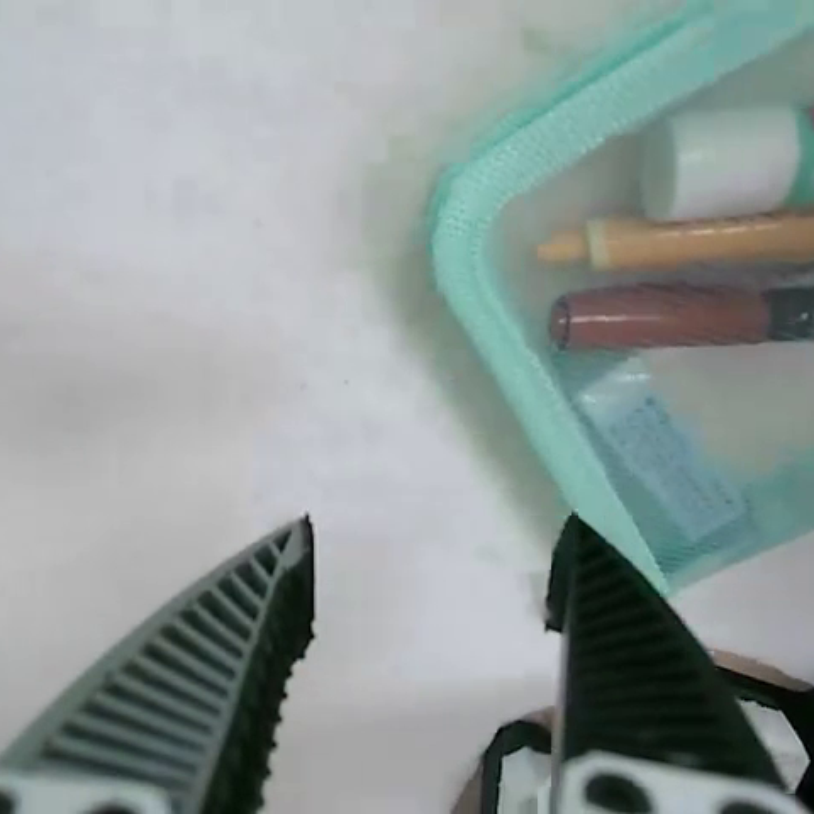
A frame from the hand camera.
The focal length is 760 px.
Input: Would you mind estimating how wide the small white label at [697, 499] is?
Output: 0.7 inches
